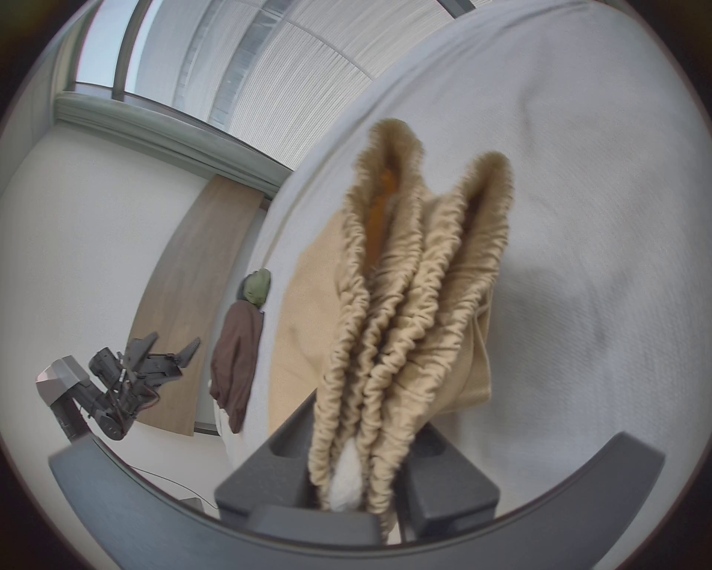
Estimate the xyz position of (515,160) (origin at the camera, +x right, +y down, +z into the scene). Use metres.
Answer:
(0.107, -0.083, 0.091)

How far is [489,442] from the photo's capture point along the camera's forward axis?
64 mm

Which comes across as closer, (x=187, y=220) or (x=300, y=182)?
(x=300, y=182)

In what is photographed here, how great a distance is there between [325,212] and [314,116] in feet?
3.397

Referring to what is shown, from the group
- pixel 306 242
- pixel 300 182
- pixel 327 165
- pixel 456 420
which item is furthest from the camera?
pixel 300 182

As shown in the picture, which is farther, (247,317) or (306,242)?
(247,317)

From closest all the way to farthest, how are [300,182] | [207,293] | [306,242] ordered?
[306,242] < [300,182] < [207,293]

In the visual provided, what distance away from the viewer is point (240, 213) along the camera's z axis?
1092 mm

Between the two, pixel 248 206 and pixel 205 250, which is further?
pixel 248 206

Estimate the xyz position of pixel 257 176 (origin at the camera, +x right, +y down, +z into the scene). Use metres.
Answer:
(-0.649, -0.725, 1.091)

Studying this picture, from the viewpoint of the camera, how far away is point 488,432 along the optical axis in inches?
2.63

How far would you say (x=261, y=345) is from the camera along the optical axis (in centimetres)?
38.1

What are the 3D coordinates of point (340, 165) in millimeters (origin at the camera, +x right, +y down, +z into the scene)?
(-31, -247, 359)

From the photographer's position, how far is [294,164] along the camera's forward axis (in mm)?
1153

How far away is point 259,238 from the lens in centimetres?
99.9

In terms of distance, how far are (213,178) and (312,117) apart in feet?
2.541

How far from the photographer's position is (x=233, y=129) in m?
0.894

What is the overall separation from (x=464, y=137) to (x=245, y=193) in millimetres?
1431

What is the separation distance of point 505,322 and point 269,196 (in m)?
1.523

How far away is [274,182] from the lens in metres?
1.155

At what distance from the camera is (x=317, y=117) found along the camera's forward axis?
89.0 centimetres

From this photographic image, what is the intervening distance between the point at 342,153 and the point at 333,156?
68mm

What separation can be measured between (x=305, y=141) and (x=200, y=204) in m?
0.762
